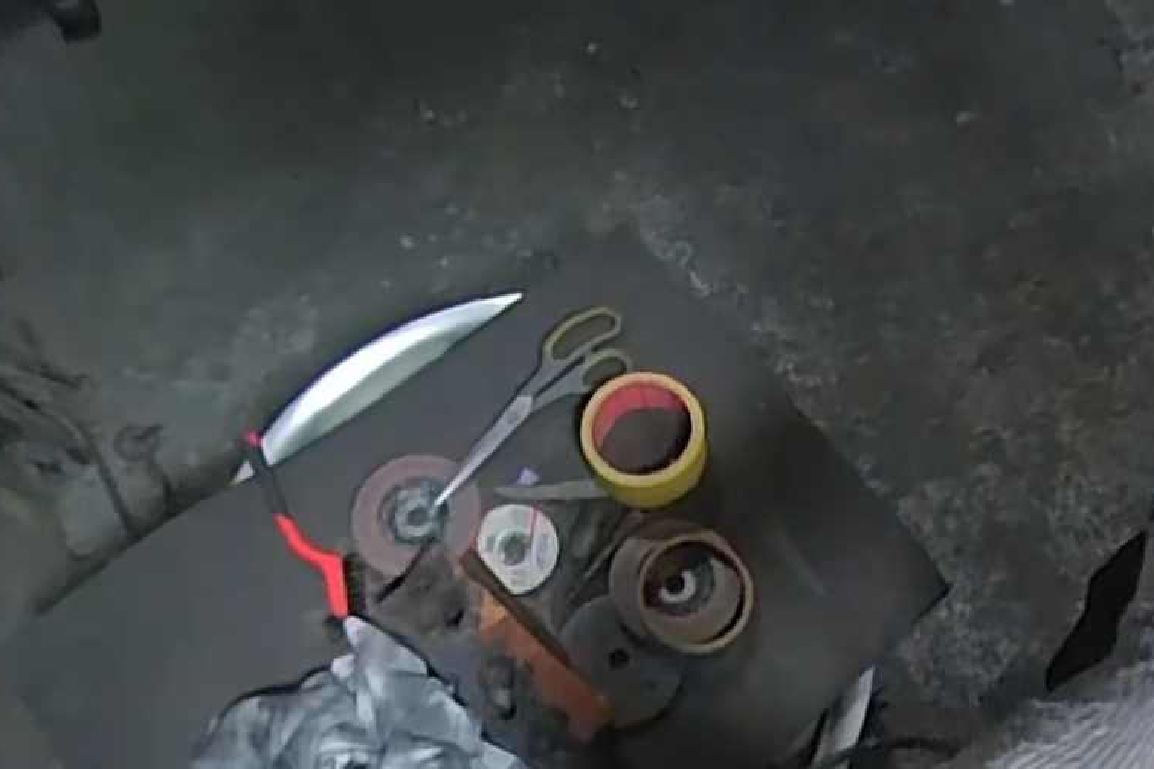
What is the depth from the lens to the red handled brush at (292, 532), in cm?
79.8
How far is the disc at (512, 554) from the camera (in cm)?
79.9
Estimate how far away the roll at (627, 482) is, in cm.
79.4
